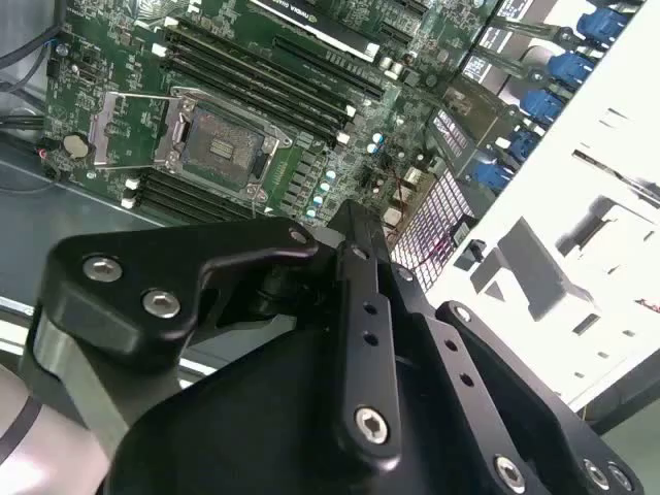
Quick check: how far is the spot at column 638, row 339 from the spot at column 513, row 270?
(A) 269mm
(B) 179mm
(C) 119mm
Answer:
(A)
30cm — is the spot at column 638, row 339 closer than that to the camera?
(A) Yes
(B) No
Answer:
(B)
